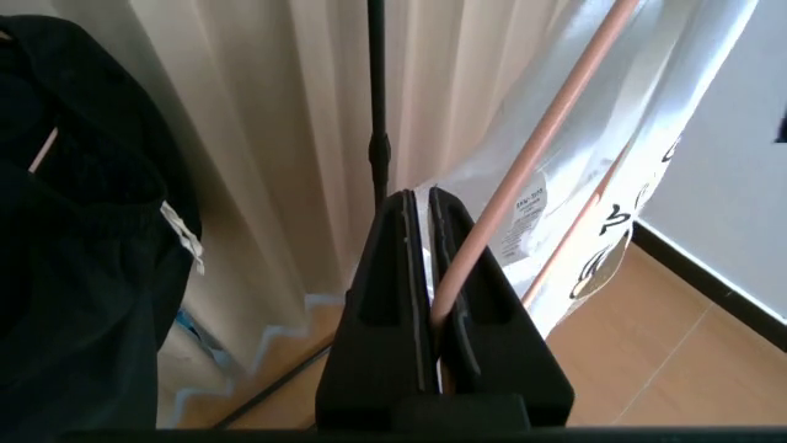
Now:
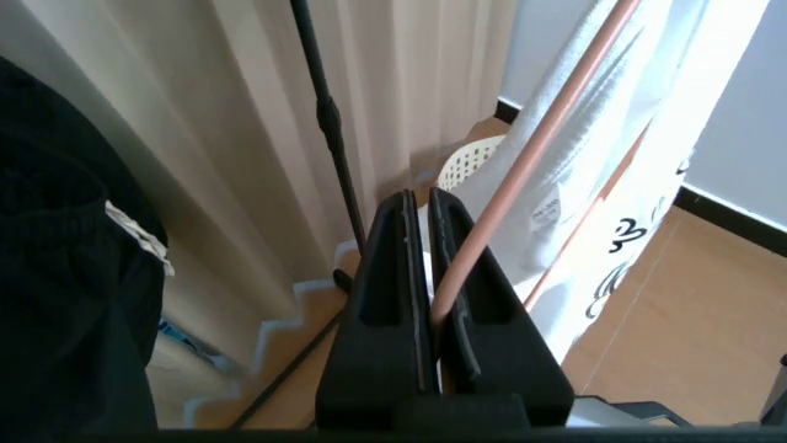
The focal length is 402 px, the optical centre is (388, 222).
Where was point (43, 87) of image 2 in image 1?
[131, 84]
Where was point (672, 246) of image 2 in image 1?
[693, 336]
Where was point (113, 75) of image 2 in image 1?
[191, 78]
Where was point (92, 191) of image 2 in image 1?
[154, 188]
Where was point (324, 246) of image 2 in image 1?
[343, 262]
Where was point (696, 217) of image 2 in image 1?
[723, 310]
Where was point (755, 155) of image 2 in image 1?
out of view
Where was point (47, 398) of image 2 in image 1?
[72, 376]
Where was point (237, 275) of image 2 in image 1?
[257, 277]
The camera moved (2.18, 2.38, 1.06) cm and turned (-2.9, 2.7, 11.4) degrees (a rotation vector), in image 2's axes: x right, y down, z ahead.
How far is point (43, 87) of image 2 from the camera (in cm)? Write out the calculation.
Same point in image 1: (131, 84)
Lens distortion: small
Corrected for the turn = (131, 84) rotated by (2.9, -2.7, -11.4) degrees = (73, 114)
Disparity in x = 73 - 43 = 30 px
Pixels from centre = 73 - 388 = -315 px
Depth = (focal length * move right - pixels from centre * move ahead) / disparity = (402 * 2.18 - (-315) * 1.06) / 30 = (876.36 - (-333.9)) / 30 = 1210.26 / 30 = 40.3 cm
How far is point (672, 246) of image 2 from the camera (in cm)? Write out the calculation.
Same point in image 1: (693, 336)
Lens distortion: small
Corrected for the turn = (693, 336) rotated by (2.9, -2.7, -11.4) degrees = (675, 253)
Disparity in y = 253 - 246 = 7 px, too small to triangulate
Depth: about 131.6 cm
